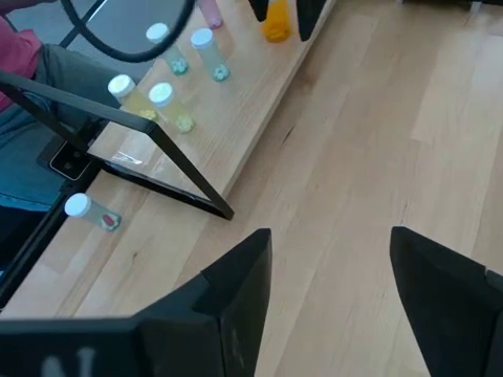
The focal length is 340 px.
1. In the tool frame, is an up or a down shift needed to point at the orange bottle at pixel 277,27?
up
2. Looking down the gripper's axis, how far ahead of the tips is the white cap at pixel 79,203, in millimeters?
approximately 242 mm
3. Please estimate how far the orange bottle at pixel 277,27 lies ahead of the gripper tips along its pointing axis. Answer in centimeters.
approximately 38.3 cm
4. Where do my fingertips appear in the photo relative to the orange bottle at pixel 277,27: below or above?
below
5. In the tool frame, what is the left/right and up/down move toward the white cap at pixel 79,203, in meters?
0.256 m to the left, 0.091 m down
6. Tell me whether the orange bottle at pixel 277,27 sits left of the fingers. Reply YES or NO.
YES
